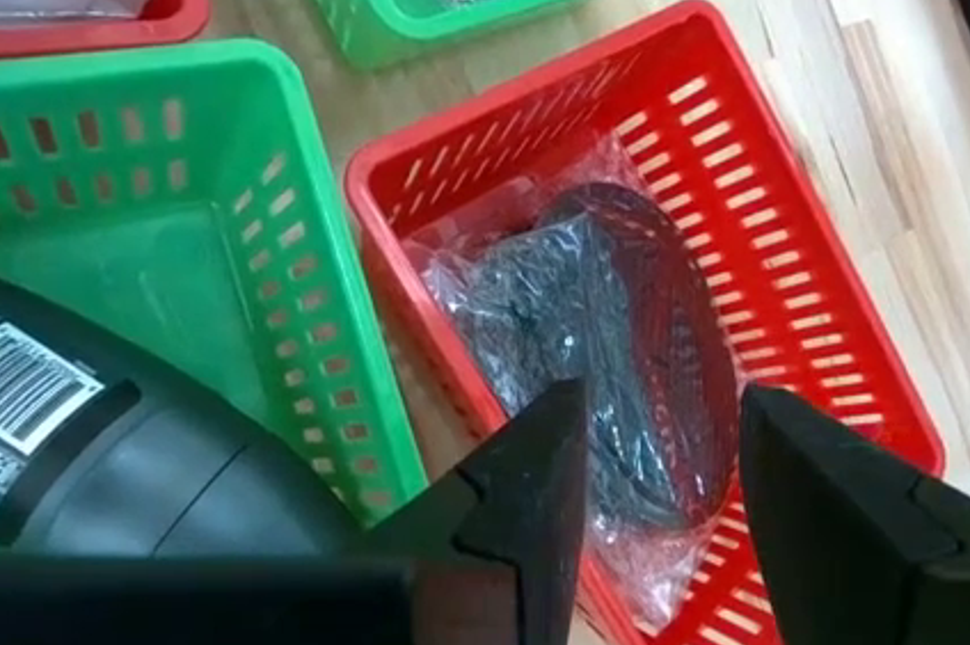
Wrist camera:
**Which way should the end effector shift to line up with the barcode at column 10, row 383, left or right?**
left

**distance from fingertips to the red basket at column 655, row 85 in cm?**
12.9 centimeters

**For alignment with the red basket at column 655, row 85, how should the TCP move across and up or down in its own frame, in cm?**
0.8 centimeters to the right, 3.4 centimeters up

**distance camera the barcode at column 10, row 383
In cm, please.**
12.8 centimeters

